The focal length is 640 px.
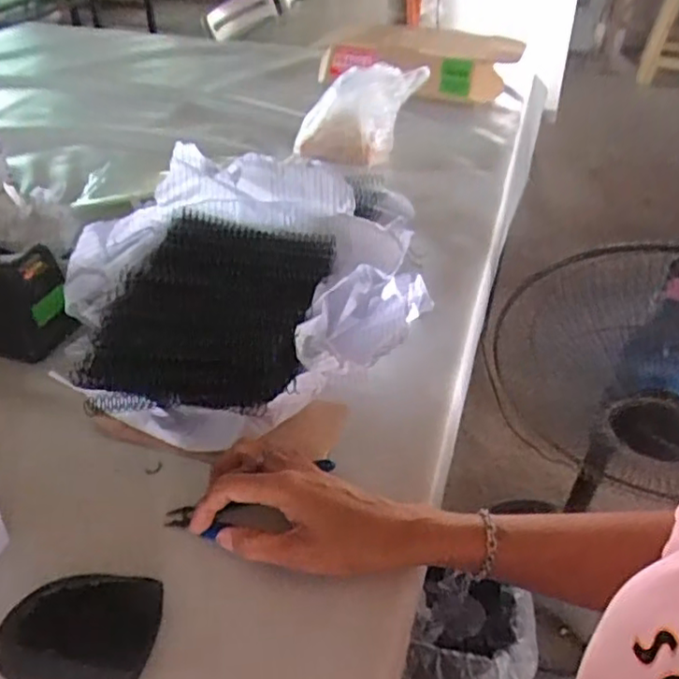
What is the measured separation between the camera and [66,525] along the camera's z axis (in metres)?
0.460

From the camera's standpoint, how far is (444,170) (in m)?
0.887

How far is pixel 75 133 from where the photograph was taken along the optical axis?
97.4 cm

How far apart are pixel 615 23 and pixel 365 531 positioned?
2710 millimetres

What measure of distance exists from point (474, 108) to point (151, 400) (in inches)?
31.11

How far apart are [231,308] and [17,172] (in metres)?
0.516

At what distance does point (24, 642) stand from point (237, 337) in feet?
0.823

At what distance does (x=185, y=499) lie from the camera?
469mm

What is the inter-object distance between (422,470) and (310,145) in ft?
1.704

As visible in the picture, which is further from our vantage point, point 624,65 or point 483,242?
point 624,65

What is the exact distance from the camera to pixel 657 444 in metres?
0.705

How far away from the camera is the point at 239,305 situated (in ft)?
1.775

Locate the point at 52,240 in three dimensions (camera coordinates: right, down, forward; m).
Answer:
(-0.286, -0.099, 0.638)

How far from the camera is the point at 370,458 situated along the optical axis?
0.493m

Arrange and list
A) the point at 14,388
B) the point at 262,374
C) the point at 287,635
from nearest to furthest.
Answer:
1. the point at 287,635
2. the point at 262,374
3. the point at 14,388

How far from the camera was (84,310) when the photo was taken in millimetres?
555

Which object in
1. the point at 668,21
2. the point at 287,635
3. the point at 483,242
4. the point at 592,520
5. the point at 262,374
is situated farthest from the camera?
the point at 668,21

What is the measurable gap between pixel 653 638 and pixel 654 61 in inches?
104.35

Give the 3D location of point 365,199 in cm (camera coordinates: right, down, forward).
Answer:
(3.1, -17.1, 77.9)

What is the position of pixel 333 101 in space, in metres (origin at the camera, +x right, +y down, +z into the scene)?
(-0.008, -0.308, 0.825)

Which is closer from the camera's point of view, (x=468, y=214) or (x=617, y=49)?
(x=468, y=214)

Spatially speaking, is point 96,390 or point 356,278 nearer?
point 96,390

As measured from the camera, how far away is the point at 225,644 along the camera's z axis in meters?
0.382
